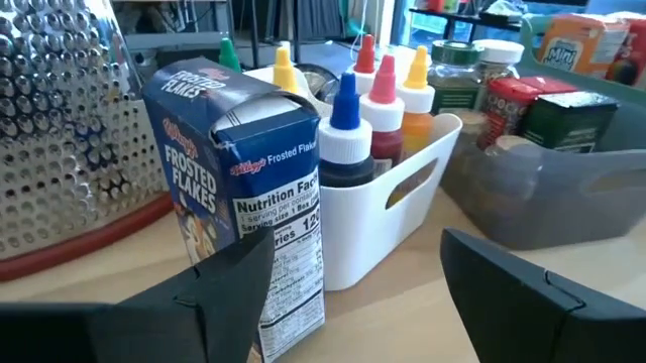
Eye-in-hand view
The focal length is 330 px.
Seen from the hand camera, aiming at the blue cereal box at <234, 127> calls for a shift up.
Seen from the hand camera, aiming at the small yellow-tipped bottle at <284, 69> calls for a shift up.
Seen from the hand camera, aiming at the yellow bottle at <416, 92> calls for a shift up.
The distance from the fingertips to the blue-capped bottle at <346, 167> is 5.5 cm.
